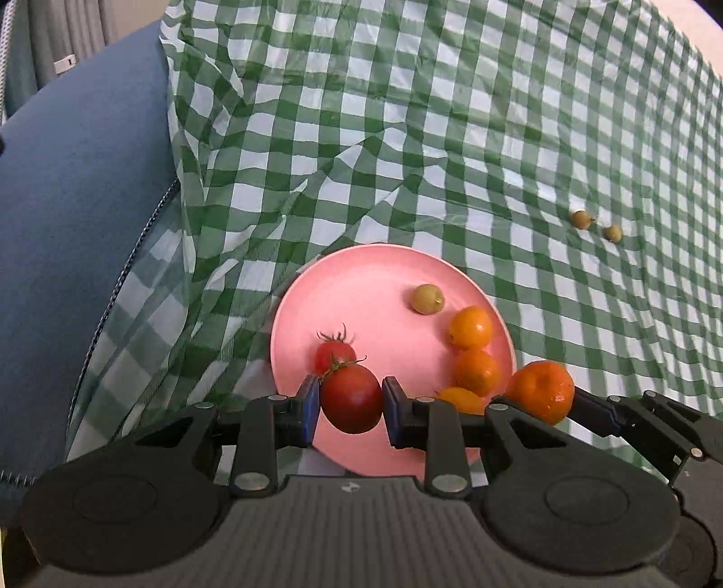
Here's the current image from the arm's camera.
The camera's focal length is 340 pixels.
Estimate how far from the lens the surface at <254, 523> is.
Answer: 46 mm from the camera.
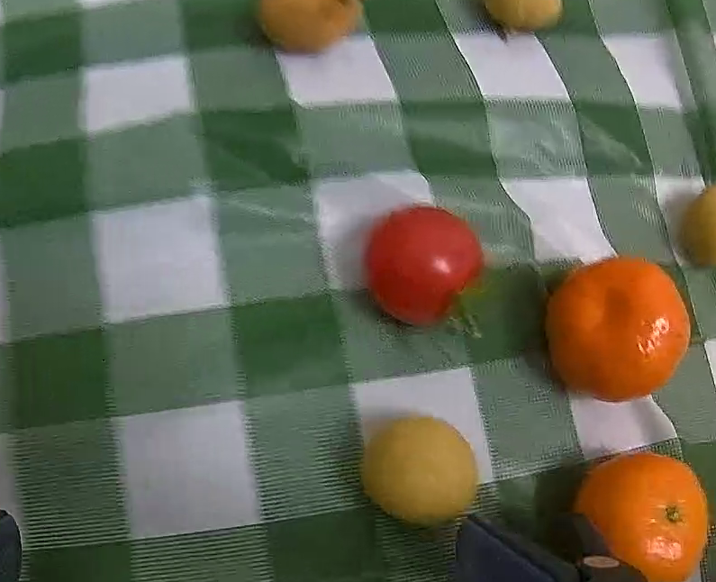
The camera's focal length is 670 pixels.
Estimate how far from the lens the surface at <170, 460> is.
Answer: 156 mm from the camera.
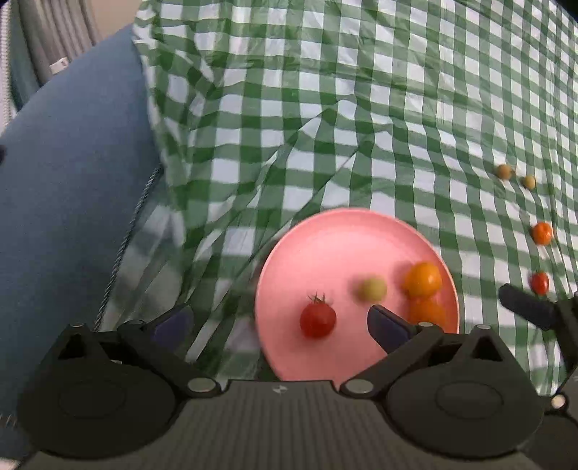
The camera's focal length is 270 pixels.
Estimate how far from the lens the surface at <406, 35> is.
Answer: 318 mm from the camera.
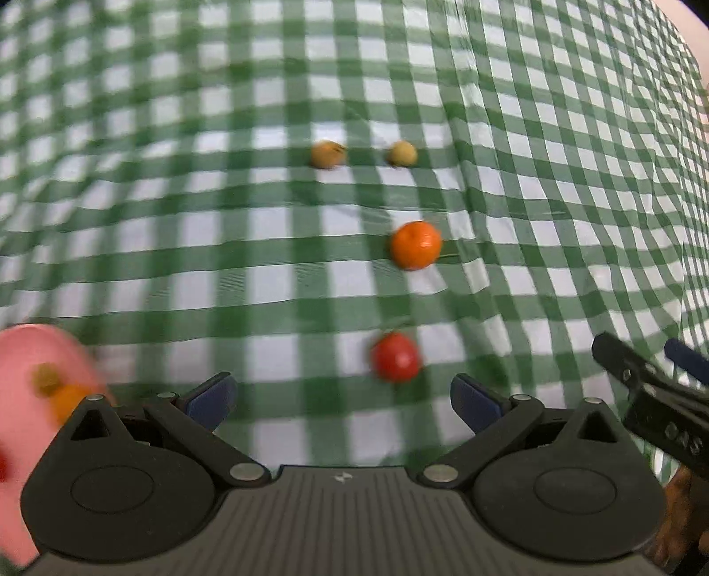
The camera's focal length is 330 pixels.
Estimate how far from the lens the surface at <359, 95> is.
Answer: 312 mm from the camera.
